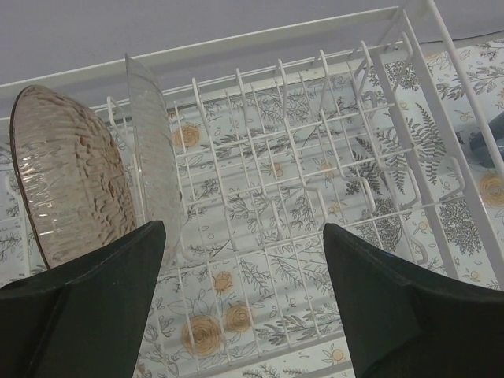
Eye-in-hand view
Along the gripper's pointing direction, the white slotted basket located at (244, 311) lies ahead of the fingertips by 1.0 inches.
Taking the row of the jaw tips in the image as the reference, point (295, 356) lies below it.
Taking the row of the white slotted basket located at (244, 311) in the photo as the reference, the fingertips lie above it.
